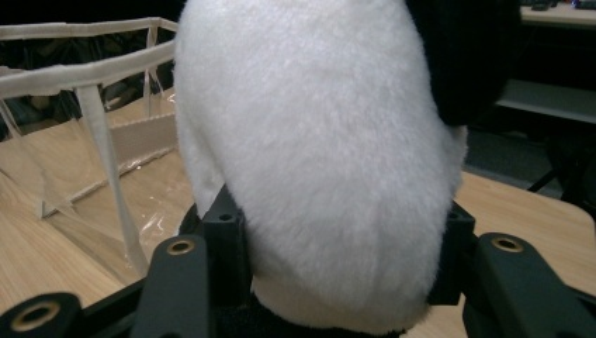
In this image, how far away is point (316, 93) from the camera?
0.06 metres

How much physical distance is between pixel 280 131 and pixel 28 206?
46.7 cm

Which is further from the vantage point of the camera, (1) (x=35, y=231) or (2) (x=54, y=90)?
(1) (x=35, y=231)

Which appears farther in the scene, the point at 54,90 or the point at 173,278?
the point at 54,90

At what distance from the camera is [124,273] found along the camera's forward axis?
0.30 metres

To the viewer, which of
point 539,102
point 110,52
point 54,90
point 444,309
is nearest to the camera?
point 54,90

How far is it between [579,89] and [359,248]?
6.732 ft

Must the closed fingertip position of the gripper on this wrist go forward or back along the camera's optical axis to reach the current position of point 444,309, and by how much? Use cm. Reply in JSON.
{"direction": "forward", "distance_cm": 15.3}

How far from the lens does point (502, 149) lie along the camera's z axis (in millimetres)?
1713

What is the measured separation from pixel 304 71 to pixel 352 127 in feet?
0.05

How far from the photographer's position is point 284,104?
0.216 feet

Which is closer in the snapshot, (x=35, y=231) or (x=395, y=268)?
(x=395, y=268)

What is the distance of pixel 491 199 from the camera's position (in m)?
0.39

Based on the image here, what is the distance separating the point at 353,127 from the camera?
64 millimetres

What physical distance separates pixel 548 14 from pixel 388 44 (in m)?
1.54

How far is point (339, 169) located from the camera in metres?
0.06

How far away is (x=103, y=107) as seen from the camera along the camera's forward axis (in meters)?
0.16

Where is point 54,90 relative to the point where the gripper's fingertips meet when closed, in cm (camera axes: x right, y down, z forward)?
(-13.3, -4.6, 4.2)

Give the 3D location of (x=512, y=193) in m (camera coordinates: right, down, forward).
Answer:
(0.283, 0.033, 0.400)

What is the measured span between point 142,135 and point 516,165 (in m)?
1.87

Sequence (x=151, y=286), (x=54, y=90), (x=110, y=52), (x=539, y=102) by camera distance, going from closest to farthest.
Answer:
(x=151, y=286) < (x=54, y=90) < (x=110, y=52) < (x=539, y=102)

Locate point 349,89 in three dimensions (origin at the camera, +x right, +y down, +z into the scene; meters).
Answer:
(0.011, -0.017, 0.064)

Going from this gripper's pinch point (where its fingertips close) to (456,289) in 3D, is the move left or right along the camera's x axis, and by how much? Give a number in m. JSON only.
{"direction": "right", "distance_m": 0.031}

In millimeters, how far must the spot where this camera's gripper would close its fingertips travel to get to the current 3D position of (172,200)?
322

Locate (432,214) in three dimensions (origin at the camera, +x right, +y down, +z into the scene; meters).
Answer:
(0.030, 0.010, 0.068)

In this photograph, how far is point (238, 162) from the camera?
0.238ft

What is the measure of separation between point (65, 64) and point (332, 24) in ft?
1.19
